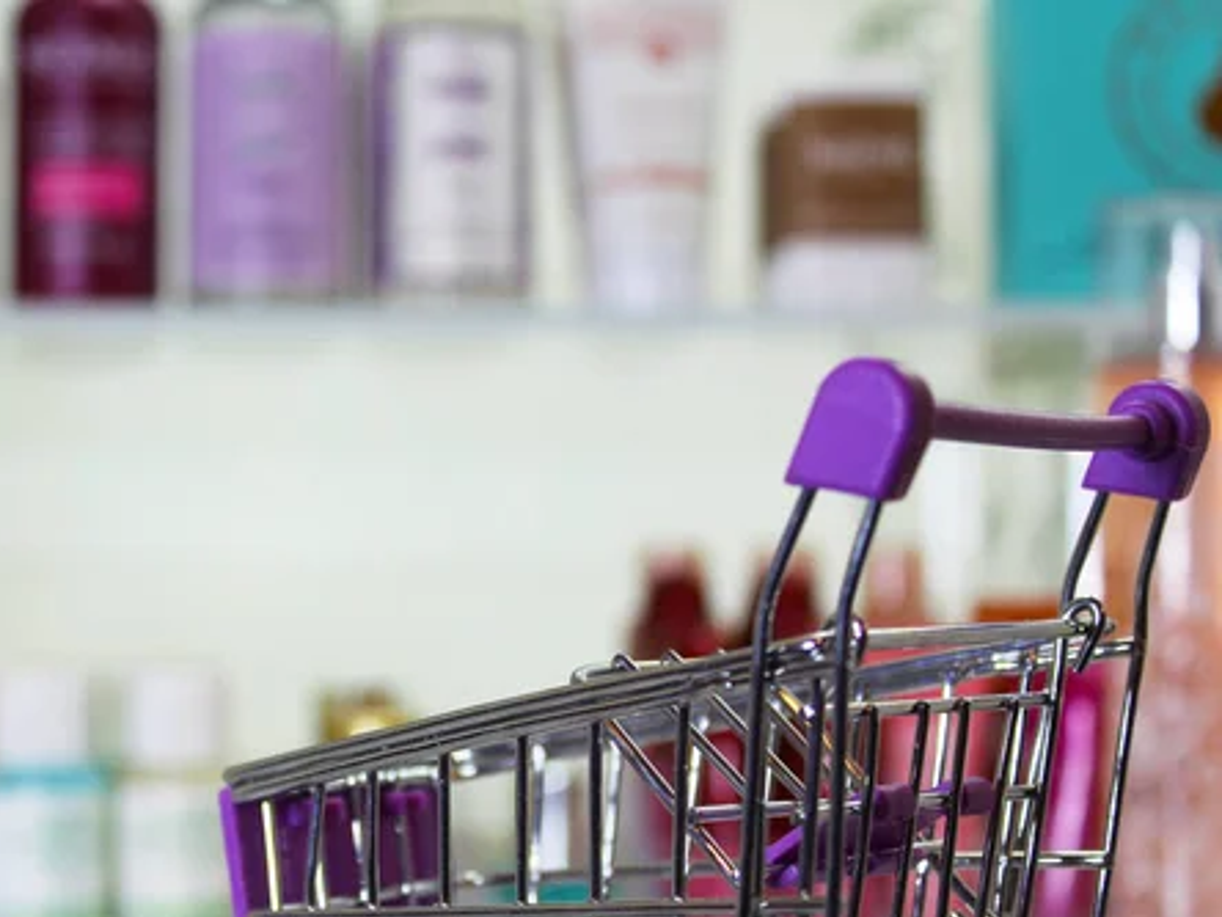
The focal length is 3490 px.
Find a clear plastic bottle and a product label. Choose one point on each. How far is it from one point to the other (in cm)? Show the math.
Clear plastic bottle: at (172, 852), depth: about 92.7 cm
Product label: at (268, 163), depth: about 97.3 cm
Gap across the image: about 18.9 cm
Depth gap = 97.3 - 92.7 = 4.6 cm
Straight-line distance = sqrt(gap across the image^2 + depth gap^2) = sqrt(18.9^2 + 4.6^2) = 19.5 cm
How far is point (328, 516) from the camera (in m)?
1.060
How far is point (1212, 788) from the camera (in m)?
0.919
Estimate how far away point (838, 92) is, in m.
0.984
